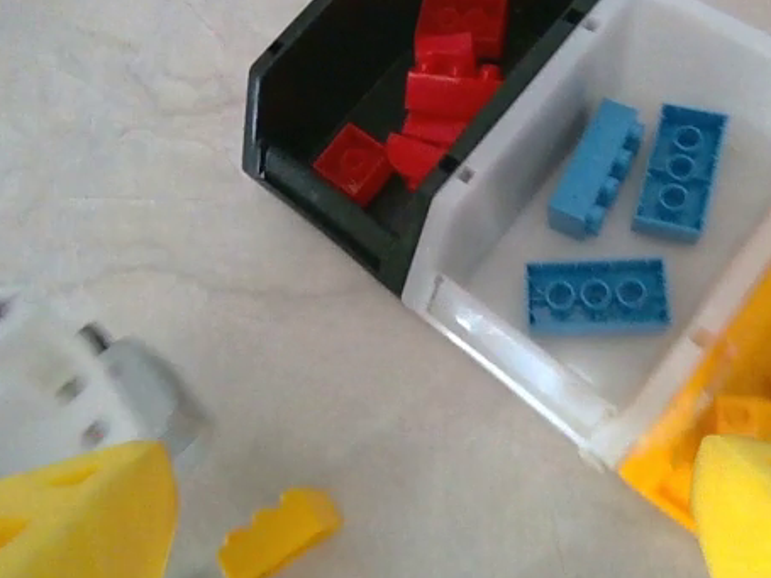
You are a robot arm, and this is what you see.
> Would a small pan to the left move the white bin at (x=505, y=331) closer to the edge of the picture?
yes
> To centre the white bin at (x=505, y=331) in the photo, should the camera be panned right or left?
right
